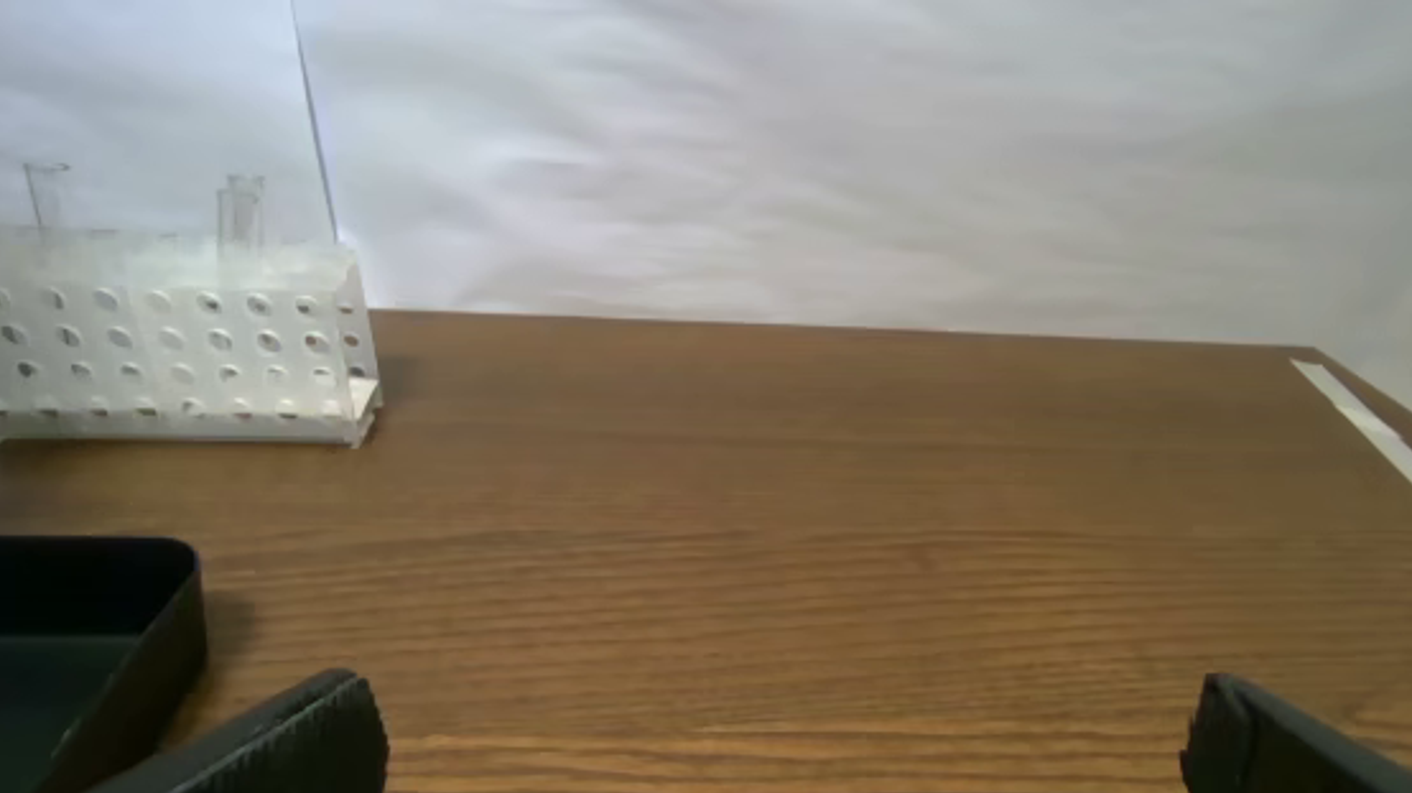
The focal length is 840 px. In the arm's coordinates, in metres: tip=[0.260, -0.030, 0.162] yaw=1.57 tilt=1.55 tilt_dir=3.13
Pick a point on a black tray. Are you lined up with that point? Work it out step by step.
Black tray: pixel (85, 603)
Where the gripper would land if lowered vertically: below the image
Offset right in the image: about -0.253 m
Offset up in the image: about 0.170 m
Image right, in the arm's axes = (cos(yaw), sin(yaw)) = (cos(1.57), sin(1.57)) = (0.001, 1.000)
Image up, in the arm's axes = (-sin(yaw), cos(yaw)) = (-1.000, 0.001)
Move = offset right * image right + offset up * image up = -0.253 * (0.001, 1.000) + 0.170 * (-1.000, 0.001) = (-0.170, -0.253) m
New position = tip + move = (0.260, -0.030) + (-0.170, -0.253) = (0.090, -0.283) m
Distance to move = sqrt((-0.170)^2 + (-0.253)^2) = 0.305 m
Lined up (within 0.02 m)? 0.305 >= 0.02, so no
